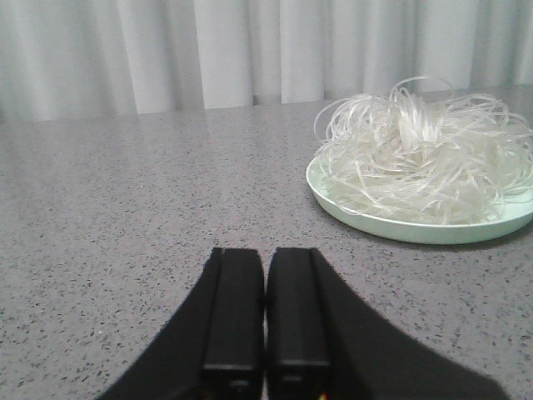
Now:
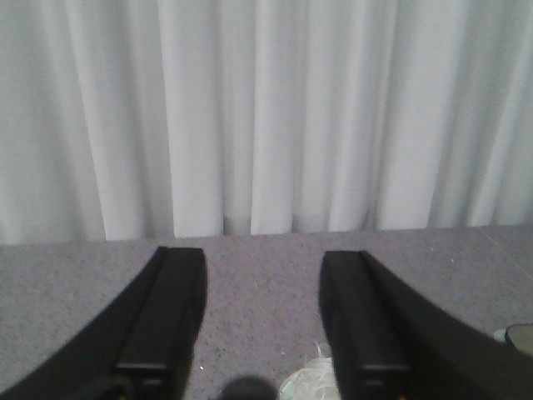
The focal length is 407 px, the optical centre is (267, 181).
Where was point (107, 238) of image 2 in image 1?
[139, 112]
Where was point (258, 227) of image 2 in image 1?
[289, 95]
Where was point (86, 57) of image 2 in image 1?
out of view
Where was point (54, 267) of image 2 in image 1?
[87, 127]
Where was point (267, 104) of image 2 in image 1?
out of view
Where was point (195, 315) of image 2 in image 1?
on the gripper
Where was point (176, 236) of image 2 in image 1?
[206, 107]
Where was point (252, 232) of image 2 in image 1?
[283, 102]
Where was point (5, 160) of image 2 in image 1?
[38, 28]
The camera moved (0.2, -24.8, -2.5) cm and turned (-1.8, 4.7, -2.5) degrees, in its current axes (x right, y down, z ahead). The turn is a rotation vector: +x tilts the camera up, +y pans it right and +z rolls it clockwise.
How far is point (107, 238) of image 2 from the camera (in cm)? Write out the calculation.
In image 1: (139, 112)
Lens distortion: small
Corrected for the turn = (139, 112) rotated by (1.8, -4.7, 2.5) degrees = (104, 90)
Shift in y = 90 - 238 = -148 px
Pixels from centre = 90 - 181 = -91 px
Depth = (focal length × move down - pixels from centre × move ahead) / shift = (407 × (-24.8) - (-91) × (-2.5)) / (-148) = (-10093.6 - 227.5) / (-148) = -10321.1 / (-148) = 69.7 cm
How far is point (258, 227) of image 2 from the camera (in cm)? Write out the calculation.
In image 1: (289, 95)
Lens distortion: small
Corrected for the turn = (289, 95) rotated by (1.8, -4.7, 2.5) degrees = (260, 82)
Shift in y = 82 - 227 = -145 px
Pixels from centre = 82 - 181 = -99 px
Depth = (focal length × move down - pixels from centre × move ahead) / shift = (407 × (-24.8) - (-99) × (-2.5)) / (-145) = (-10093.6 - 247.5) / (-145) = -10341.1 / (-145) = 71.3 cm
